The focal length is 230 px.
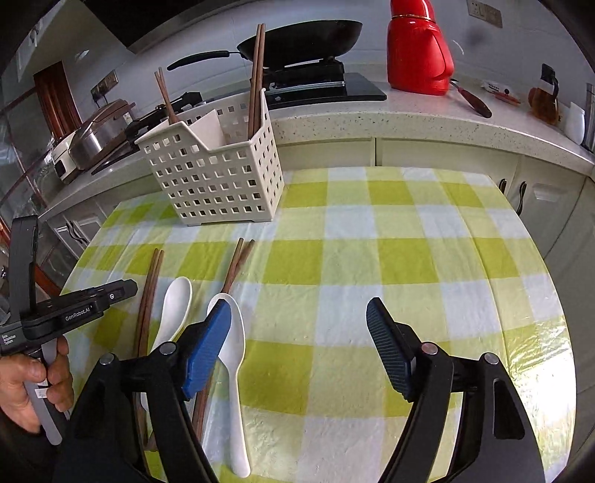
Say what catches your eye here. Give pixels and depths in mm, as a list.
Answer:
- green-checked tablecloth (372, 267): 211 mm
- perforated utensil caddy (214, 174): 232 mm

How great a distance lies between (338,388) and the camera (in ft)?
0.468

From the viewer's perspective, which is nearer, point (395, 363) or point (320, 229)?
point (395, 363)

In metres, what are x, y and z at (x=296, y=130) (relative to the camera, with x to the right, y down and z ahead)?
(-0.003, -0.156, 0.284)

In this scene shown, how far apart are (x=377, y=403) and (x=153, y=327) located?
0.227 metres

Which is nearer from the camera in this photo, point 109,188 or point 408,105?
point 408,105

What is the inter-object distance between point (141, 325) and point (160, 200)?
0.279 m

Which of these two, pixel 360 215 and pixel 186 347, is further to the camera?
pixel 360 215

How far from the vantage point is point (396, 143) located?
0.980 ft

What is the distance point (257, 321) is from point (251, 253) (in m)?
0.084

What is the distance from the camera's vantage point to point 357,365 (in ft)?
0.501

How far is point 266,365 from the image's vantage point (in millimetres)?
164

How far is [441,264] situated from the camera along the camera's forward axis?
0.645 ft

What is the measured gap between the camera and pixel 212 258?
25.6 cm

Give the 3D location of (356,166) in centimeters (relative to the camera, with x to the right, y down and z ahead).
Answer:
(9.0, -12.6, 34.1)

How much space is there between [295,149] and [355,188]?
0.113 m

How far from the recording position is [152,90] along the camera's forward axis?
0.715 meters

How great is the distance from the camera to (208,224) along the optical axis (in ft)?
0.986
